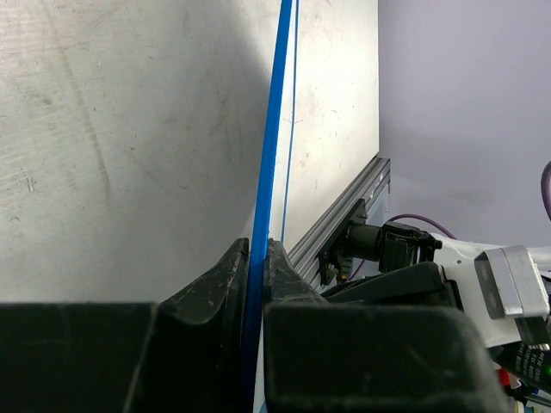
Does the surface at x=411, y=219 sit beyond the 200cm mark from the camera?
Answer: Nope.
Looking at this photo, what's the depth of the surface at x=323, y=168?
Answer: It's about 50.0cm away.
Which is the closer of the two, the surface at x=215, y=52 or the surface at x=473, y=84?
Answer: The surface at x=215, y=52, I think.
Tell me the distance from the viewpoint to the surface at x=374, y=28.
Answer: Estimated at 60.8cm.
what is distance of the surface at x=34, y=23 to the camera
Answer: Maybe 17.2cm.
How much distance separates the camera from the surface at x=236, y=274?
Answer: It's roughly 10.0cm from the lens.
